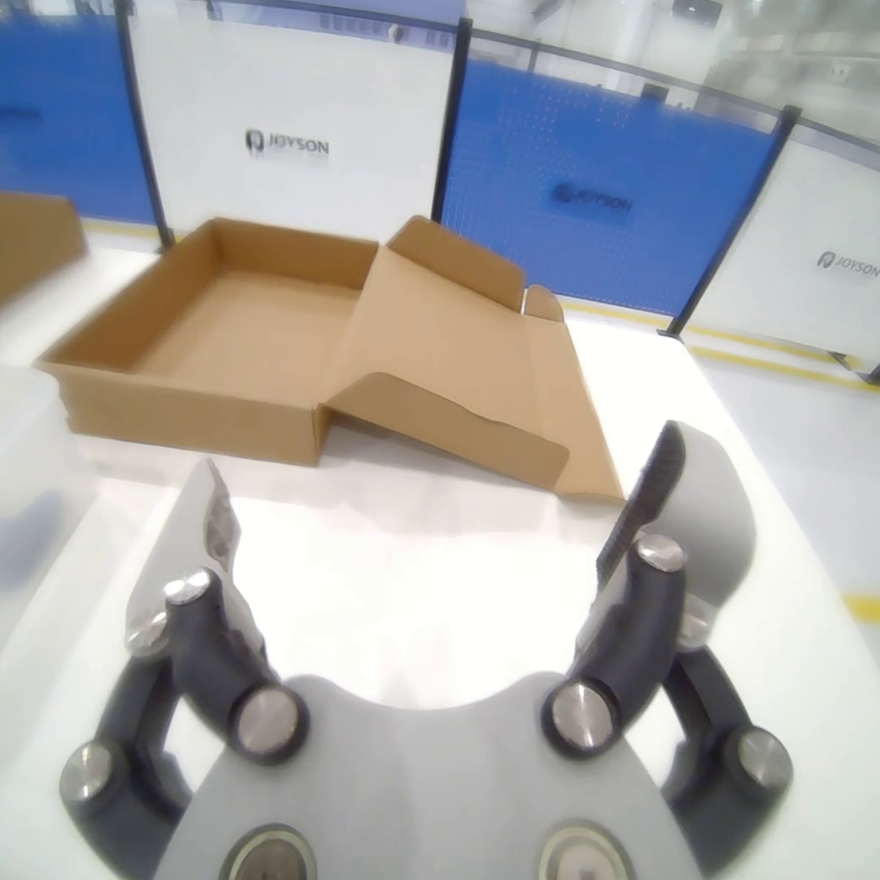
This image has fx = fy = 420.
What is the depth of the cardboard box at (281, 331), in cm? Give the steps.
Real span: about 49.0 cm
Edge pixels: (102, 311), (578, 366)
Span in the image = sqrt((578 - 102)^2 + (366 - 311)^2) = 479 px
Distance = focal length * real span / span in the image = 420 * 49.0 / 479 = 43.0 cm
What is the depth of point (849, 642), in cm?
29.8
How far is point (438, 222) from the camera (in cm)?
215.0
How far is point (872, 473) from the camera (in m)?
1.889
